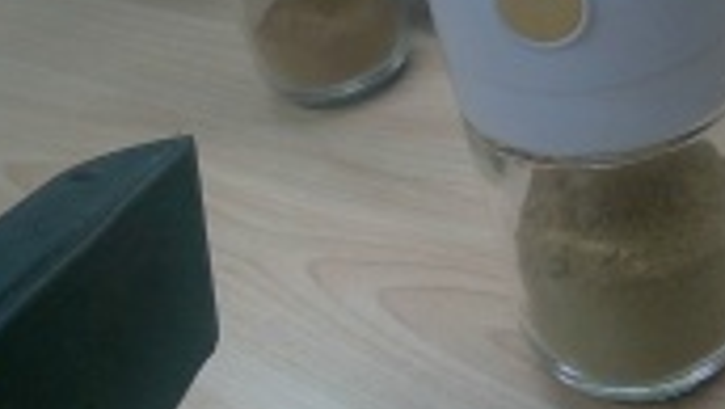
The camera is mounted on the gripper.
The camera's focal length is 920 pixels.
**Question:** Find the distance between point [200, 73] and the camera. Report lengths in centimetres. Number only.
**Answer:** 42.0

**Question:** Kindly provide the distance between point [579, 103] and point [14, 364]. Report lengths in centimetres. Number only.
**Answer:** 11.4

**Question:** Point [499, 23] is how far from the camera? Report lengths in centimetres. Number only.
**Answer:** 15.8

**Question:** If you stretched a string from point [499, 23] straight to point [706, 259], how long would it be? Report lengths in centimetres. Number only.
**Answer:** 7.3

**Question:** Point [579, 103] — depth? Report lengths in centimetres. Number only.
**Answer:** 16.2

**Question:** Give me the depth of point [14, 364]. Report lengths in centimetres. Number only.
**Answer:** 7.2

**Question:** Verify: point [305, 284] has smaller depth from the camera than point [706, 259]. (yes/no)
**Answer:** no

